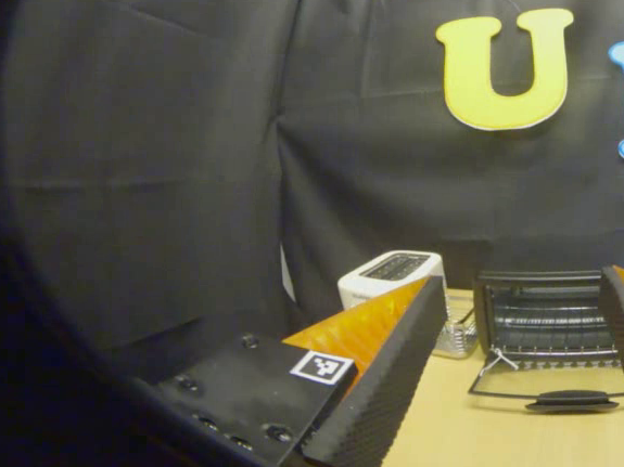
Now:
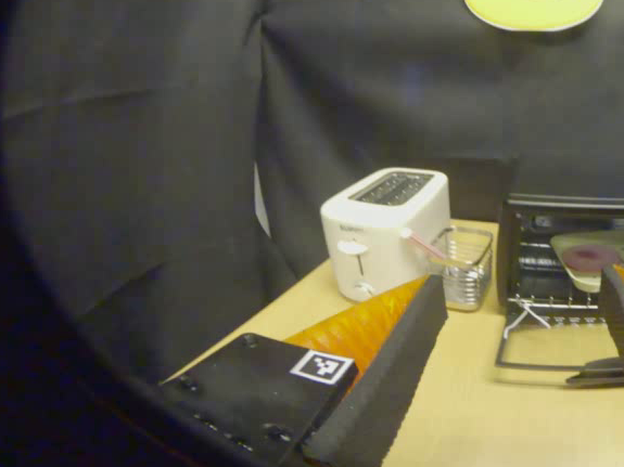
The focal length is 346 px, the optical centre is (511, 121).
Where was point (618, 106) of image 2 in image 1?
[589, 186]
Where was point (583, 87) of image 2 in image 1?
[556, 172]
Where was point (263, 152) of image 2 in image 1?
[286, 234]
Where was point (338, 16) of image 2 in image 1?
[342, 119]
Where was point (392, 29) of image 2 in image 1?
[389, 131]
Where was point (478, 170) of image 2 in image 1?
[469, 250]
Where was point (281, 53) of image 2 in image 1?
[295, 151]
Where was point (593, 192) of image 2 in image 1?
[549, 269]
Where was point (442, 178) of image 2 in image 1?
[437, 258]
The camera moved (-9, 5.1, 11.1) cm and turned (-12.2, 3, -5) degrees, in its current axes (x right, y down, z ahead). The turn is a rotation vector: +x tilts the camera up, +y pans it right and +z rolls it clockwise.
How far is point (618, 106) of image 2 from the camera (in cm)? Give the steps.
In image 1: (589, 186)
Lens distortion: too large to triangulate
Depth ≈ 69.4 cm
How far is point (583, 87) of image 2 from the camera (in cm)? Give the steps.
In image 1: (556, 172)
Lens distortion: too large to triangulate
Depth ≈ 69.6 cm
